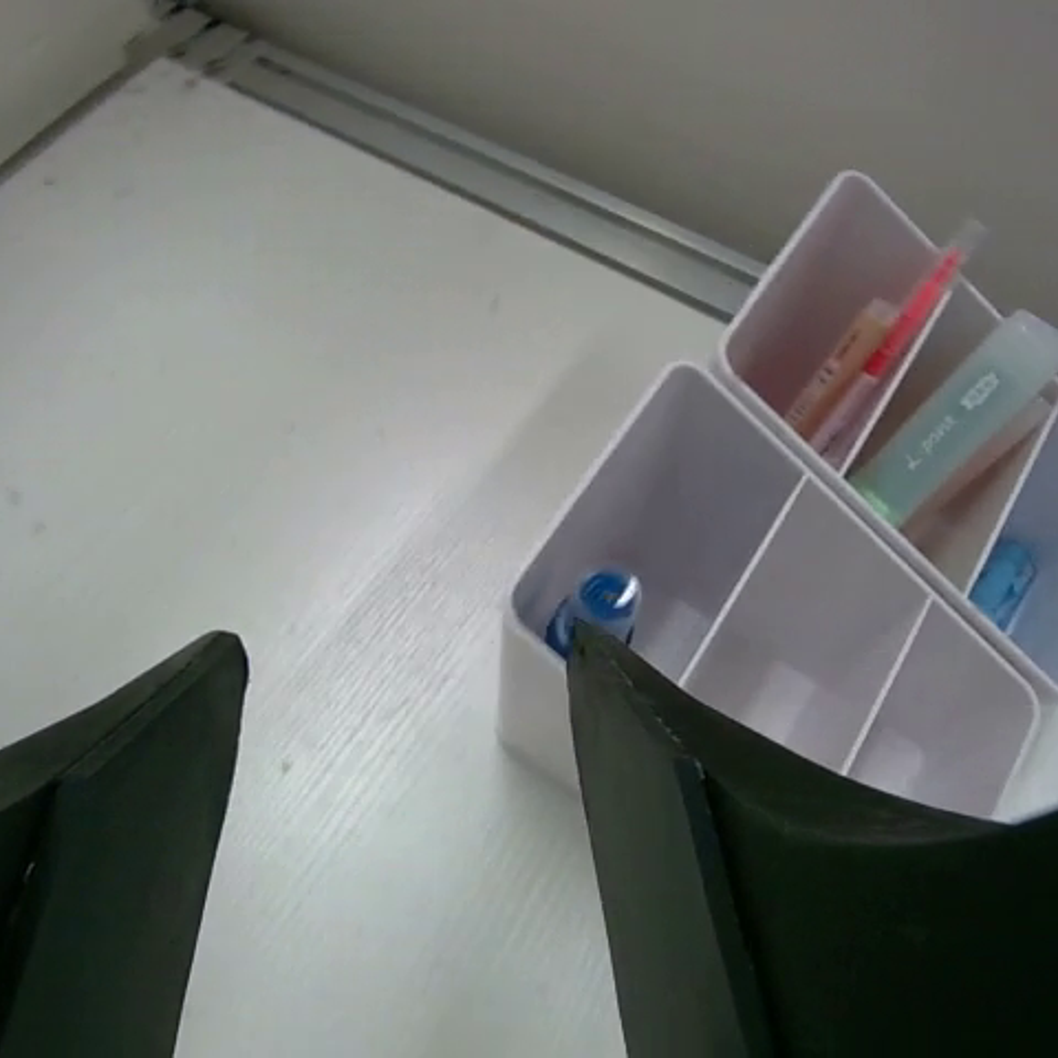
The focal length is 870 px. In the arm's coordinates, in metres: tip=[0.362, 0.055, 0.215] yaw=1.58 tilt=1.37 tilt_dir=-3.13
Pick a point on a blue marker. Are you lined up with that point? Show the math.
Blue marker: pixel (605, 600)
Spot straight below the gripper: (442, 838)
Offset right in the image ≈ 0.051 m
Offset up in the image ≈ 0.051 m
Image right, in the arm's axes = (cos(yaw), sin(yaw)) = (cos(1.58), sin(1.58)) = (-0.009, 1.000)
Image up, in the arm's axes = (-sin(yaw), cos(yaw)) = (-1.000, -0.009)
Move = offset right * image right + offset up * image up = 0.051 * (-0.009, 1.000) + 0.051 * (-1.000, -0.009) = (-0.051, 0.051) m
Target = tip + move = (0.362, 0.055) + (-0.051, 0.051) = (0.311, 0.106) m
Distance to move = sqrt((-0.051)^2 + 0.051^2) = 0.072 m
Lined up (within 0.02 m)? 0.072 >= 0.02, so no
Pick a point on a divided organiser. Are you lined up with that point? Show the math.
Divided organiser: pixel (781, 611)
Spot straight below the gripper: (442, 838)
Offset right in the image ≈ 0.119 m
Offset up in the image ≈ 0.064 m
Image right, in the arm's axes = (cos(yaw), sin(yaw)) = (cos(1.58), sin(1.58)) = (-0.009, 1.000)
Image up, in the arm's axes = (-sin(yaw), cos(yaw)) = (-1.000, -0.009)
Move = offset right * image right + offset up * image up = 0.119 * (-0.009, 1.000) + 0.064 * (-1.000, -0.009) = (-0.065, 0.118) m
Target = tip + move = (0.362, 0.055) + (-0.065, 0.118) = (0.297, 0.173) m
Distance to move = sqrt((-0.065)^2 + 0.118^2) = 0.135 m
Lined up (within 0.02 m)? 0.135 >= 0.02, so no
